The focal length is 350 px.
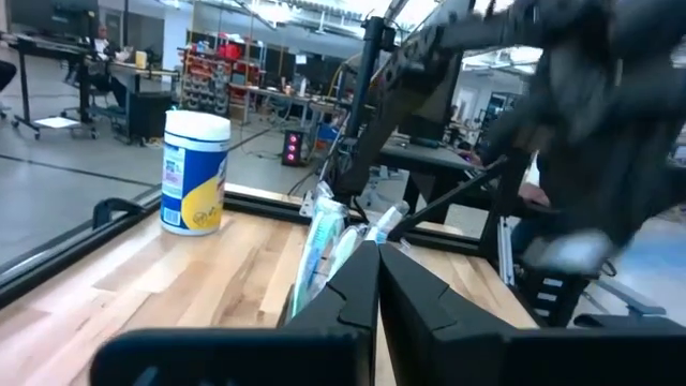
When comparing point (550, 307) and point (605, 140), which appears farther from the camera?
point (550, 307)

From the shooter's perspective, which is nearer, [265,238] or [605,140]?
[605,140]

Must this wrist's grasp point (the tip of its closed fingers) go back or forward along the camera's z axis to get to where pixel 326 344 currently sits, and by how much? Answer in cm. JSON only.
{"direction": "back", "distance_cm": 7.4}

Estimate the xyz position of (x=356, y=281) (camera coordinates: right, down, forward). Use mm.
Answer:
(2, 19, 78)

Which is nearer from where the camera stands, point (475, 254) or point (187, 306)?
point (187, 306)

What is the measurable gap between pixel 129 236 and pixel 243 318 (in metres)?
0.292

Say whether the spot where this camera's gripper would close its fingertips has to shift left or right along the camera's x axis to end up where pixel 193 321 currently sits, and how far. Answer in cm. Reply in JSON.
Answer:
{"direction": "left", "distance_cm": 20.9}

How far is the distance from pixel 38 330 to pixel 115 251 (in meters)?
0.181

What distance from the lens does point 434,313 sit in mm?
64

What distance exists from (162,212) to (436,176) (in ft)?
3.070

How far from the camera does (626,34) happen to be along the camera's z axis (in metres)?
0.251

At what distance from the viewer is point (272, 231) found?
750 mm

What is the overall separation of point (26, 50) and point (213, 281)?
4.363 m

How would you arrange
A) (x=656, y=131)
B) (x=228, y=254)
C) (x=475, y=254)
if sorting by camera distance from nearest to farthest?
(x=656, y=131)
(x=228, y=254)
(x=475, y=254)

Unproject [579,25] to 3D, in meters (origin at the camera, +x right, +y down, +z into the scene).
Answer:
(0.190, -0.140, 0.279)

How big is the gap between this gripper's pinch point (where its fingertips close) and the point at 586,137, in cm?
24.3

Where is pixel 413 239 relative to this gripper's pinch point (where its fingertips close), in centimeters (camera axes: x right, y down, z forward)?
(15.3, 8.5, 73.7)

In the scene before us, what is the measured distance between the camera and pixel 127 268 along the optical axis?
52.1cm

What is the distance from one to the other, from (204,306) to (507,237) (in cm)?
65.1

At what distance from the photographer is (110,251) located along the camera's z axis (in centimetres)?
55.3

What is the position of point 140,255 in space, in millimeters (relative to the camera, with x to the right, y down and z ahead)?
(-334, 96, 561)

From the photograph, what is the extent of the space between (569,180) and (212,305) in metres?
0.453

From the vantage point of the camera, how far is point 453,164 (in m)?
1.243

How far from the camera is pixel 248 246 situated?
667mm

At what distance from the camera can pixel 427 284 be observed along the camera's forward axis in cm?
7.6

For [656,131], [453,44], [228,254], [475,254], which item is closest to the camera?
[656,131]

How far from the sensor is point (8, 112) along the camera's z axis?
3.564m
